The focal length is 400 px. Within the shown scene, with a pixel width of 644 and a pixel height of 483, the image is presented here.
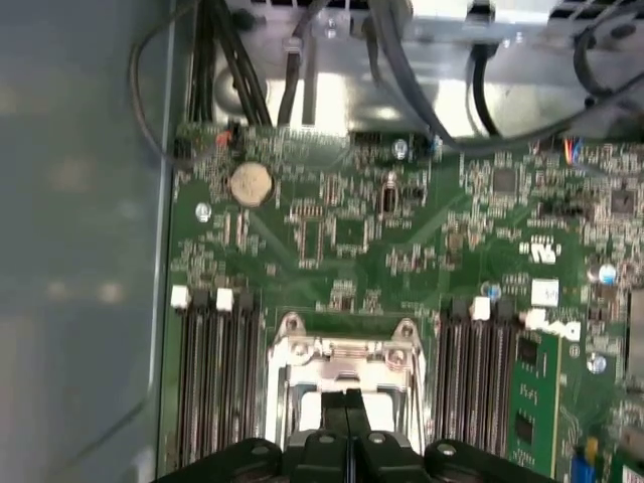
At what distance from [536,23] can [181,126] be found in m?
0.15

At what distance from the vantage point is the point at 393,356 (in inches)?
7.38

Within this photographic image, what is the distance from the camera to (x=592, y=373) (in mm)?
191

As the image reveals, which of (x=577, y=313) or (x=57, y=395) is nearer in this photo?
(x=57, y=395)

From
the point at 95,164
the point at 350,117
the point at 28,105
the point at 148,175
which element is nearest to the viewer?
the point at 28,105

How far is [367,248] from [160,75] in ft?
0.41

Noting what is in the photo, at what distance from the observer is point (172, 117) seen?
0.19 meters

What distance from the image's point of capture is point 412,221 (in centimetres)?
19.4

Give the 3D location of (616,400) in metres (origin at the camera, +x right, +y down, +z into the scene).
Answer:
(0.143, 0.075, 0.191)

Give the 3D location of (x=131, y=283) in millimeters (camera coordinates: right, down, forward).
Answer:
(-79, 16, 167)

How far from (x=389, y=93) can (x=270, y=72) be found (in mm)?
65

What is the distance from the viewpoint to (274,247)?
0.20m

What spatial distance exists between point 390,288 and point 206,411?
0.11m

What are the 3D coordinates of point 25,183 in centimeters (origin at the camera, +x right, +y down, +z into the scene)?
(-7.8, -1.6, 10.4)

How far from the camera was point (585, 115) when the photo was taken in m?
0.18

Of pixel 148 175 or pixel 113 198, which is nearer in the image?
pixel 113 198

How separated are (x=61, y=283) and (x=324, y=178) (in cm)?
11.8

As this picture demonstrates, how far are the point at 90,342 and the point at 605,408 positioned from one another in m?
0.23

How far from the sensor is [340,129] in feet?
0.64

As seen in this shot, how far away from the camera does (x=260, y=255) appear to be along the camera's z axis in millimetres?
195

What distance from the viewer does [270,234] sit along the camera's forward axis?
195mm

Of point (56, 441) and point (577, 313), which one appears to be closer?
point (56, 441)

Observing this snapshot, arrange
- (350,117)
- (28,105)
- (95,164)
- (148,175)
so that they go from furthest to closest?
1. (350,117)
2. (148,175)
3. (95,164)
4. (28,105)
